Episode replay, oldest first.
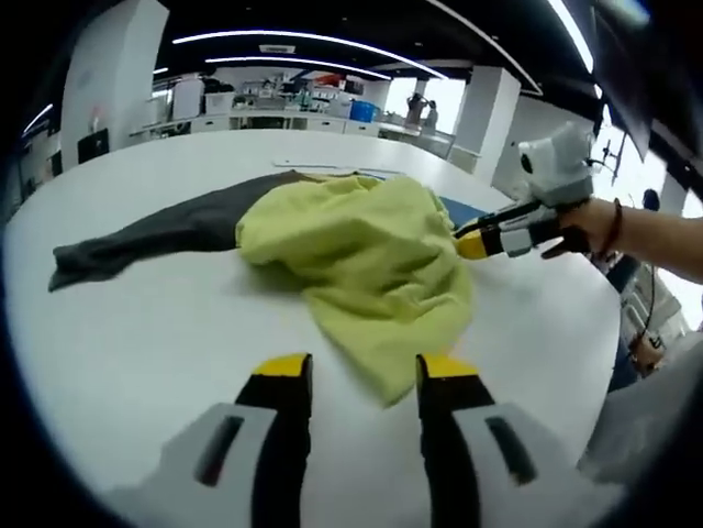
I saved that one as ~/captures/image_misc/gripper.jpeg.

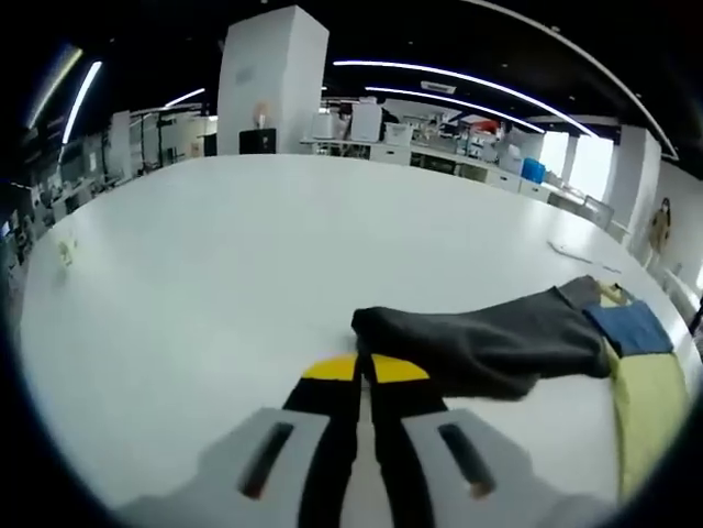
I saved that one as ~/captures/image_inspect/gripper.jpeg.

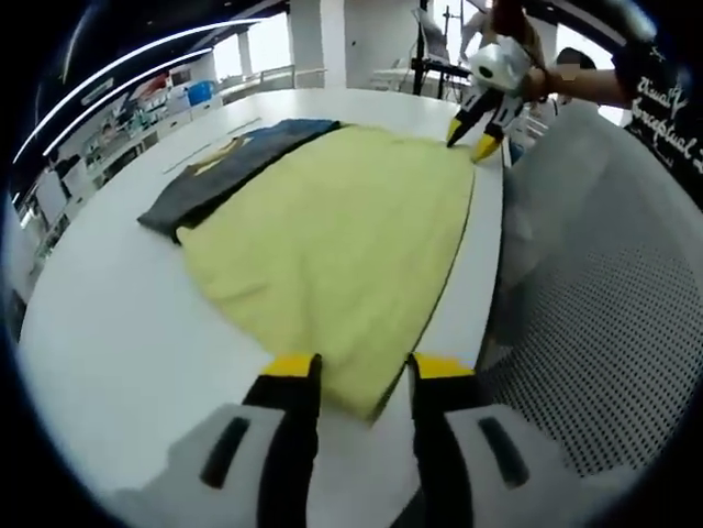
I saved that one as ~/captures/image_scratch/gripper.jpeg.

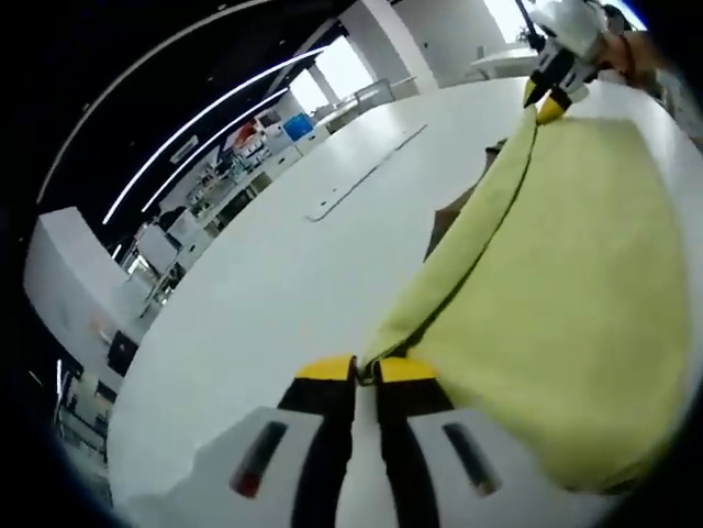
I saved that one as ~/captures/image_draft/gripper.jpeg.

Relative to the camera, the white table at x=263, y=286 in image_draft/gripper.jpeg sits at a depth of 0.274m.
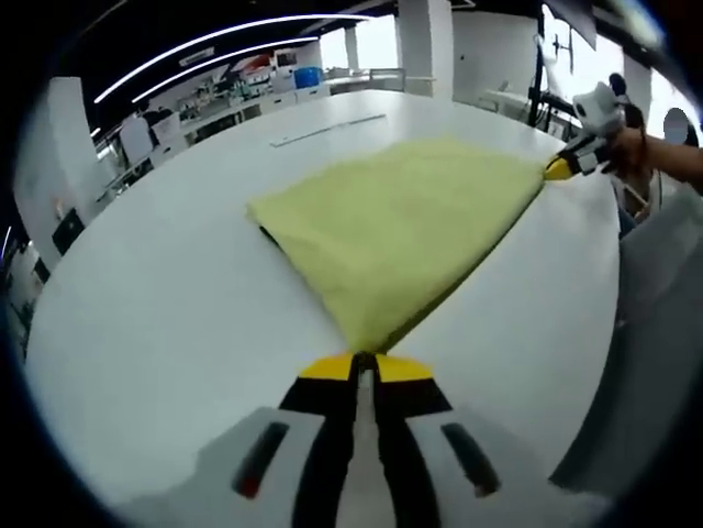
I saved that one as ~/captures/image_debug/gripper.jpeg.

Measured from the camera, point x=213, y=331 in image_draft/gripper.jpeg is 0.271m away.
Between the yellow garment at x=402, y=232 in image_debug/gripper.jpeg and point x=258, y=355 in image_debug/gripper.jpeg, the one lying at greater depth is the yellow garment at x=402, y=232 in image_debug/gripper.jpeg.
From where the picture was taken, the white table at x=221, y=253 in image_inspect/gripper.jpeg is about 0.245m away.
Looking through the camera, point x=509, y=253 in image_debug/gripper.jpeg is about 0.176m away.
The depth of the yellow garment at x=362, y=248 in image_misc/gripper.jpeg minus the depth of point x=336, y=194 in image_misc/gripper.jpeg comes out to -0.144m.
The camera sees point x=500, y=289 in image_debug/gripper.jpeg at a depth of 0.154m.
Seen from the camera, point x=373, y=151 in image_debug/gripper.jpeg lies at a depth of 0.338m.
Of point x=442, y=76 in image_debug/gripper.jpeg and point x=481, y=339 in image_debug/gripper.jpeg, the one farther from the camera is point x=442, y=76 in image_debug/gripper.jpeg.
